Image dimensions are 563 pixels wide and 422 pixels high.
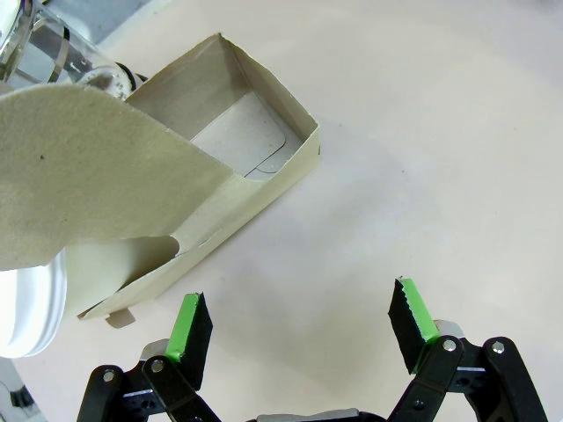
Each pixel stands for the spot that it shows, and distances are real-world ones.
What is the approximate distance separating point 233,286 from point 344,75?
19.5 centimetres

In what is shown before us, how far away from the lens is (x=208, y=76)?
7.92 inches

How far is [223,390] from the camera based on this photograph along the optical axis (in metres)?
0.242

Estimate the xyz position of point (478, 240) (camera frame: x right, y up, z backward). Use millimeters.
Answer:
(157, -20, -221)

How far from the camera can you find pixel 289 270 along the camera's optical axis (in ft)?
0.790

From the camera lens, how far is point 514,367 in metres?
0.070

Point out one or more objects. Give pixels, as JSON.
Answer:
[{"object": "brown cardboard cup carrier", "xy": [238, 212]}, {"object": "clear glass vessel", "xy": [40, 53]}]

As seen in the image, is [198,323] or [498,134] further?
[498,134]

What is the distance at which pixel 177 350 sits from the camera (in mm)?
97

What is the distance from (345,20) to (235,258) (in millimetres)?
230

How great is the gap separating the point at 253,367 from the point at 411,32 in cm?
32.0

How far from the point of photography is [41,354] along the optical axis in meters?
0.274

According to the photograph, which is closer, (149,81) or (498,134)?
(149,81)

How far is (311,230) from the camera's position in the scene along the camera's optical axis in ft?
0.789

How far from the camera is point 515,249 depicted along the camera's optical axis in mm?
214

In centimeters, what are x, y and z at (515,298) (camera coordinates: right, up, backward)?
(19.8, -7.0, -21.1)

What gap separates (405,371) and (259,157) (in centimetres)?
20.9

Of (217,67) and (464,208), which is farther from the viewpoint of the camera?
(464,208)
